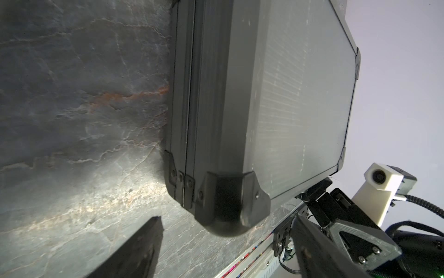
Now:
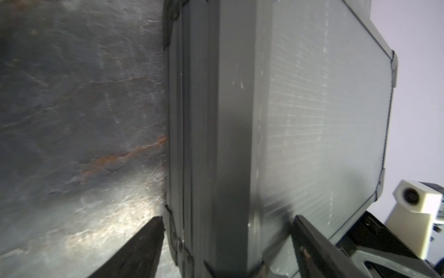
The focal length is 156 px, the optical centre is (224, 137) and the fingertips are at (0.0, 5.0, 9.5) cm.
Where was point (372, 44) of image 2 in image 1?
[343, 37]
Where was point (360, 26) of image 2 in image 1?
[336, 20]
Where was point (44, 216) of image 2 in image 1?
[50, 137]
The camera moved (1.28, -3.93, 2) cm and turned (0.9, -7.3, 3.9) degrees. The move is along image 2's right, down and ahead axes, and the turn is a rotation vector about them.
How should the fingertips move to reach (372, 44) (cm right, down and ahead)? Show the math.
Same point in image 1: (343, 37)
Lens distortion: small, but non-square pixels can throw off triangulation
Depth by eye ≈ 15.2 cm
Right of the camera ≈ 14.5 cm
Down from the camera ≈ -8.5 cm
Offset = (right, down, depth) - fingertips = (14.5, -8.5, 15.2) - (0.0, 5.0, 9.5) = (14.5, -13.5, 5.7) cm
Between the fingers? no
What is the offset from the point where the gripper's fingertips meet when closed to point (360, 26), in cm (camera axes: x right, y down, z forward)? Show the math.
Same point in image 1: (336, 20)
Lens distortion: small, but non-square pixels can throw off triangulation
Depth by eye ≈ 12.9 cm
Right of the camera ≈ 11.3 cm
Down from the camera ≈ -8.6 cm
Offset = (right, down, depth) - fingertips = (11.3, -8.6, 12.9) - (0.0, 5.0, 9.5) = (11.3, -13.6, 3.4) cm
Between the fingers? no
